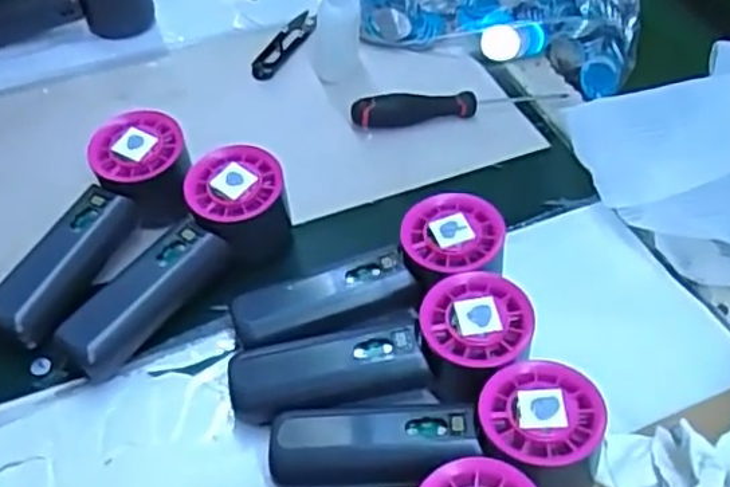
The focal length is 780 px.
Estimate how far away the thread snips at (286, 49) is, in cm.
62.7
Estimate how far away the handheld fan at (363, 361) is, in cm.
39.9
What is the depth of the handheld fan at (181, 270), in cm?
45.2
